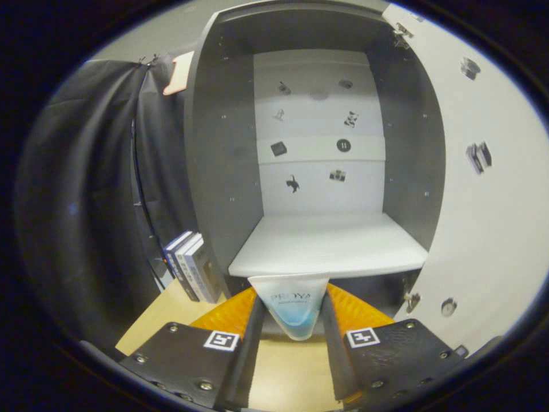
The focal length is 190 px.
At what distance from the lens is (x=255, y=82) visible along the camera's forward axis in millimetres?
470

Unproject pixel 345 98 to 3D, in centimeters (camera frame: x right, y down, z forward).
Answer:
(19.7, -36.8, 44.0)

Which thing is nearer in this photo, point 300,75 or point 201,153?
point 201,153

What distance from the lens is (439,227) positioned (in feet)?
0.699

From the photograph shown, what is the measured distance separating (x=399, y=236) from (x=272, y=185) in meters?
0.378

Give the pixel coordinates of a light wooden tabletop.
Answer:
[163,321]

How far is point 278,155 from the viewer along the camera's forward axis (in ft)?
1.725

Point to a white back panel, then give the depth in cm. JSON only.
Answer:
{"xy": [317, 183], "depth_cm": 52.5}

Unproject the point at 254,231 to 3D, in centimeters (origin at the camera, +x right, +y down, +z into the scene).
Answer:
(-4.8, 7.0, 44.9)

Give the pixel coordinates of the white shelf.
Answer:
(329, 245)

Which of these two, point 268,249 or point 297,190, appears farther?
point 297,190

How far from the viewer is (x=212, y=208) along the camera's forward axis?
0.270 meters

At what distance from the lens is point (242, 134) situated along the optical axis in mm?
403

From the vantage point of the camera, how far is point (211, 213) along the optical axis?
0.868 feet

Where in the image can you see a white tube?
(291,306)

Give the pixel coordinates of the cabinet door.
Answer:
[501,188]

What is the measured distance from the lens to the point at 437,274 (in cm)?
19.4

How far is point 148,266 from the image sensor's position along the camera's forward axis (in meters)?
0.742

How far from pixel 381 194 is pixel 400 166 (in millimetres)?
143

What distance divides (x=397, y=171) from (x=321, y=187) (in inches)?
8.69

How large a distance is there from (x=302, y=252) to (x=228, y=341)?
27.7cm
